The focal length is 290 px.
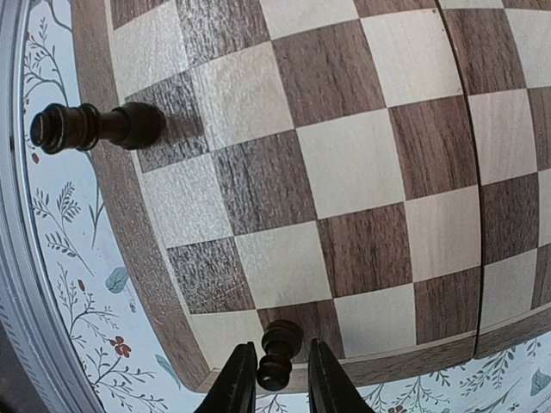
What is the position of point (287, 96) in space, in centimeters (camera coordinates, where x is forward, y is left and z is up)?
(8.9, -0.3, 3.4)

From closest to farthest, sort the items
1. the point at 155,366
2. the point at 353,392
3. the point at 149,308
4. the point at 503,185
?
the point at 353,392
the point at 503,185
the point at 149,308
the point at 155,366

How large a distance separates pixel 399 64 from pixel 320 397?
9.9cm

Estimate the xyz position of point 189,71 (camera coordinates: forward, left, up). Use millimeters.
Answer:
(92, 30, 46)

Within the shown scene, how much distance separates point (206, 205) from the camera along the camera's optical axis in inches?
4.00

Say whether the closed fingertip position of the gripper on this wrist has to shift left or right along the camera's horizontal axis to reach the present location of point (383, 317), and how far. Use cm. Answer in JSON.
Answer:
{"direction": "right", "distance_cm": 3.9}

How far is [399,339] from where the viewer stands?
0.102m

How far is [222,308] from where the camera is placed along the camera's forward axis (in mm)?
111

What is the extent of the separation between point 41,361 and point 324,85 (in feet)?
1.094

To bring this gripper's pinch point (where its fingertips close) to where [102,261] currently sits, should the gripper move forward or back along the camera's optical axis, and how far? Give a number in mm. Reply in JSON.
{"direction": "forward", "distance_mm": 55}

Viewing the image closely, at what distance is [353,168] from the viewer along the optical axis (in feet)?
0.296

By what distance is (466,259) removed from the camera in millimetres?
90

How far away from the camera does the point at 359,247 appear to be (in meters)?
0.096

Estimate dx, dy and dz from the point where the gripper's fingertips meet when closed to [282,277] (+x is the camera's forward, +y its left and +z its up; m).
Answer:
(0.010, -0.001, 0.026)

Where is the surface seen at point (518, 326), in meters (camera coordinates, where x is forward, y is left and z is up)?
(0.092, -0.108, -0.054)

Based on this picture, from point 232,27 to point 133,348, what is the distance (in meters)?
0.189

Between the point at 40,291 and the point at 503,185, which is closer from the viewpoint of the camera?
the point at 503,185

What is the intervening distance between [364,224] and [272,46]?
6.6 centimetres

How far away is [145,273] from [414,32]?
0.447 ft

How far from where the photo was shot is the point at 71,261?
0.504 feet

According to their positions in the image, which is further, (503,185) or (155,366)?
(155,366)

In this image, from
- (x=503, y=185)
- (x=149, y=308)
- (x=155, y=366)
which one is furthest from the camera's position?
(x=155, y=366)

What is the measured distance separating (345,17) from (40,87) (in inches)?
6.90

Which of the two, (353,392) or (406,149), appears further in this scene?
(406,149)

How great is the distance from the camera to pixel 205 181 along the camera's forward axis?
0.327 ft

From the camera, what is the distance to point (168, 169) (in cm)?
10.1

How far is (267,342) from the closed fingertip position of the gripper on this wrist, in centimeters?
0.9
